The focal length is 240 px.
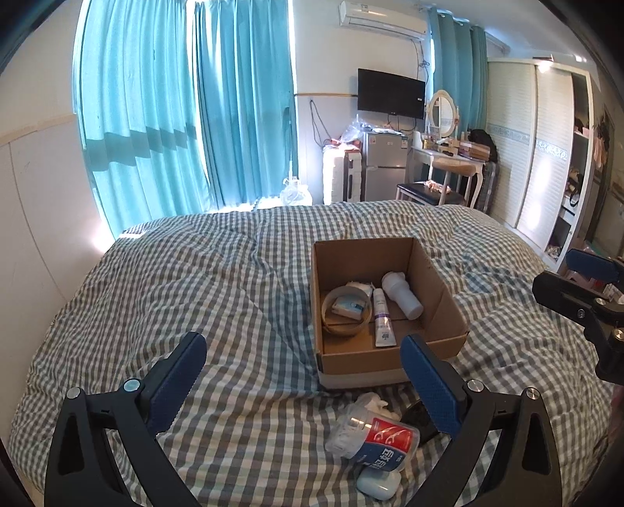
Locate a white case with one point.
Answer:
(377,484)

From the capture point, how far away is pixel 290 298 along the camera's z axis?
44.9 cm

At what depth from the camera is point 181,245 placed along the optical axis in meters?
0.49

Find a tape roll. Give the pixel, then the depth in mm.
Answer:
(346, 314), 396 mm

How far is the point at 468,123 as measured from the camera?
1.86 metres

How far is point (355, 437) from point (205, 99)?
249.4 cm

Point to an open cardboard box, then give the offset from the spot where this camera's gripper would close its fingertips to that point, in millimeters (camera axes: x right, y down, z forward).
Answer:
[440, 288], offset (197, -4, 172)

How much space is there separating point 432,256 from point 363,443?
462 mm

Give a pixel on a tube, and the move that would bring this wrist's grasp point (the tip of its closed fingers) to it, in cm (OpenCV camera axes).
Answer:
[381,318], offset (12.9, 5.0, 24.3)

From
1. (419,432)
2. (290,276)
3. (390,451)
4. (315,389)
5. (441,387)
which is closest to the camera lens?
(441,387)

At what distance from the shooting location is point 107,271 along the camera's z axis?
505mm

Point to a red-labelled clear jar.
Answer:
(374, 440)

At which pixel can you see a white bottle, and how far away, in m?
(401,295), 0.385 m

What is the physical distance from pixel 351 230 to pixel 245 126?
1.95 metres

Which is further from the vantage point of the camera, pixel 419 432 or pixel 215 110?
pixel 215 110

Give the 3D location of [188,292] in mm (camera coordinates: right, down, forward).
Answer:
(-198, 43, 380)

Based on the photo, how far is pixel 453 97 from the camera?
170.3 centimetres

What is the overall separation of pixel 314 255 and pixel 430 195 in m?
1.54

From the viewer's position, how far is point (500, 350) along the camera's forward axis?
23.8 centimetres

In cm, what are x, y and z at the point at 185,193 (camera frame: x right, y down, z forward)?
(-89.4, -55.7, 160.4)

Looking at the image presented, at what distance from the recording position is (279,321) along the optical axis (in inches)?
15.74

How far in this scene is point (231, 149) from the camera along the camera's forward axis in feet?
6.77

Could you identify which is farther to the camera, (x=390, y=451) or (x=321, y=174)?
(x=321, y=174)
